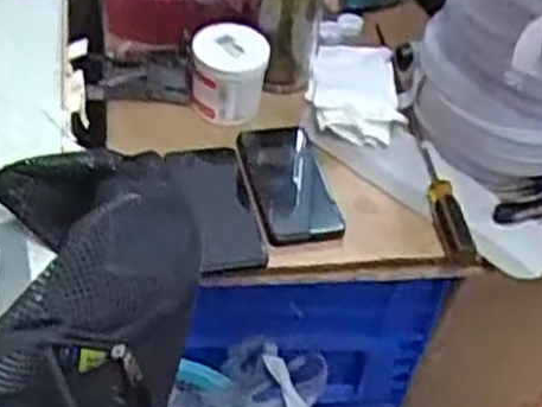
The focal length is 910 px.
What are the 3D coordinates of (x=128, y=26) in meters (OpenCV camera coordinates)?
(-0.164, -0.203, 1.042)

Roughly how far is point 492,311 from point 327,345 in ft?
0.612

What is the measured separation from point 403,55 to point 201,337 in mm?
395

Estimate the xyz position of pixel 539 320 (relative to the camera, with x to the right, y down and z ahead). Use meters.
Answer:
(0.311, 0.137, 1.073)

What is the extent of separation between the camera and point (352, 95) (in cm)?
100.1

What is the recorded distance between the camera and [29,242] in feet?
1.680

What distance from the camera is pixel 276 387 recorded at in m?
0.987

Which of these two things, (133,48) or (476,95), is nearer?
(476,95)

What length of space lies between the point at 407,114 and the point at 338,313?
0.224 m

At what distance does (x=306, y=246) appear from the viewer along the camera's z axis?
84.4cm

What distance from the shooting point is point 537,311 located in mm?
1047

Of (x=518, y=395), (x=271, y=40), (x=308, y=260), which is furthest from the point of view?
(x=518, y=395)

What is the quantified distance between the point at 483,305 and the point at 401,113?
0.228 metres

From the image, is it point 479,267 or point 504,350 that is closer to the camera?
point 479,267

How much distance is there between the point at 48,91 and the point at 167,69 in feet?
1.269

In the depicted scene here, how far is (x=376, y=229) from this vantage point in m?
0.863

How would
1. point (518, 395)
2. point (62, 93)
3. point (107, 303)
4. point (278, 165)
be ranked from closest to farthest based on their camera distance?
point (107, 303) < point (62, 93) < point (278, 165) < point (518, 395)

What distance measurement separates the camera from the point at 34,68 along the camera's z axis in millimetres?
611

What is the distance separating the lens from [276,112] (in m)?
0.967

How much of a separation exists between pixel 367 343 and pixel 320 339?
5.7cm

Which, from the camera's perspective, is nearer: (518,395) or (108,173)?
(108,173)

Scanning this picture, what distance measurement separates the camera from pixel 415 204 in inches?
35.47

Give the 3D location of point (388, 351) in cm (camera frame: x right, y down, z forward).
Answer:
(13.7, 17.3, 106.6)
